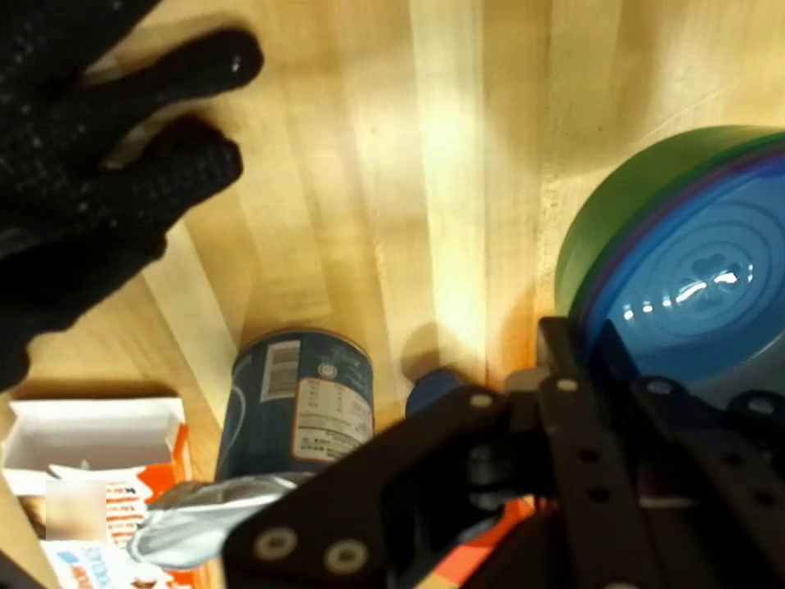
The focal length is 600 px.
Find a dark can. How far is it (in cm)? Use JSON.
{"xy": [298, 415], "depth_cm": 27.3}
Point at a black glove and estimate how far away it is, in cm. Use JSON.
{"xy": [59, 222], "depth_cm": 20.4}
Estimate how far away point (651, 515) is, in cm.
9.1
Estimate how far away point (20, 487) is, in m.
0.320
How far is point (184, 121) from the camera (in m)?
0.229
